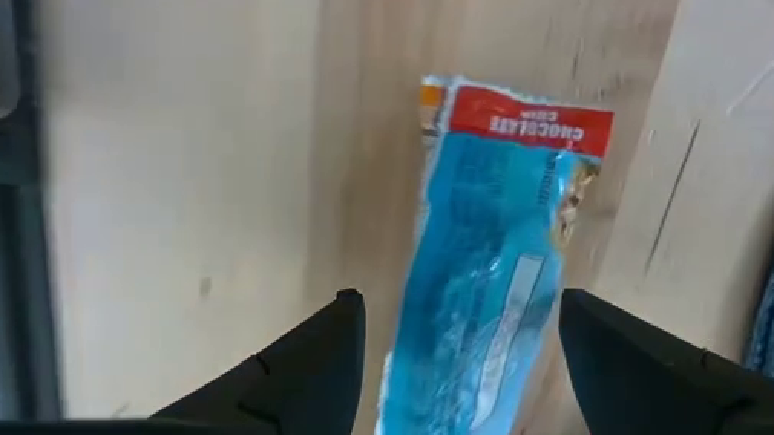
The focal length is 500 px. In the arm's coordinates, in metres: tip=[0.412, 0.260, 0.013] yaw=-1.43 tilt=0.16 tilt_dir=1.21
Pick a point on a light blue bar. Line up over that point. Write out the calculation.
Light blue bar: pixel (478, 304)
Going straight down, the gripper lands at: (475, 316)
Error right in the image: about 0.001 m
Error up in the image: about 0.007 m
Image right, in the arm's axes = (cos(yaw), sin(yaw)) = (cos(-1.43), sin(-1.43)) = (0.140, -0.990)
Image up, in the arm's axes = (-sin(yaw), cos(yaw)) = (0.990, 0.140)
Move = error right * image right + error up * image up = 0.001 * (0.140, -0.990) + 0.007 * (0.990, 0.140) = (0.007, 0.000) m
New position = tip + move = (0.412, 0.260) + (0.007, 0.000) = (0.419, 0.260) m
Distance to move = sqrt(0.007^2 + 0.000^2) = 0.007 m
Lined up to begin with (within 0.02 m)? 0.007 < 0.02, so yes
